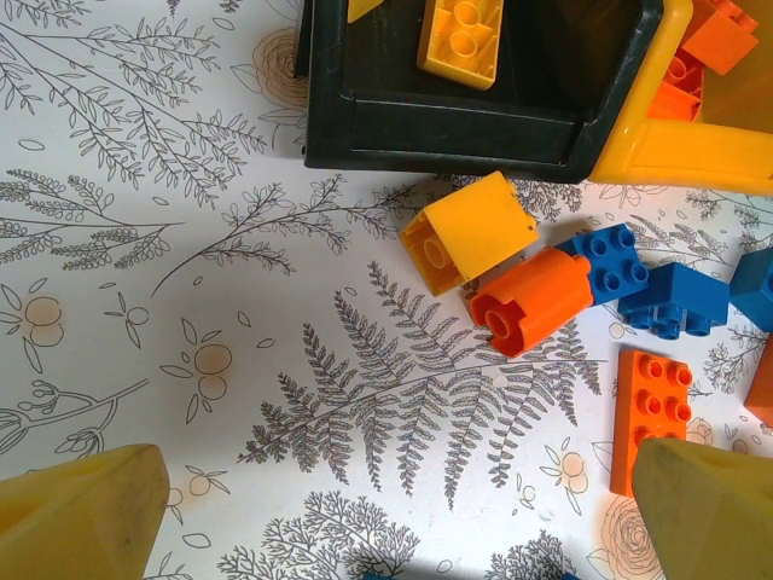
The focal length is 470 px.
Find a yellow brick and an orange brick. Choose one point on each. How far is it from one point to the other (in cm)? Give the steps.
Yellow brick: pixel (469, 230), depth ≈ 17.6 cm
Orange brick: pixel (532, 300), depth ≈ 17.9 cm
Difference across the image ≈ 3.6 cm
Depth difference = 17.9 - 17.6 = 0.3 cm
Straight-line distance = √(difference across the image² + depth difference²) = √(3.6² + 0.3²) = 3.6 cm
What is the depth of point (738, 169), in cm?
21.9
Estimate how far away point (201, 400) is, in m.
0.167
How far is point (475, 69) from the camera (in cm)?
20.9
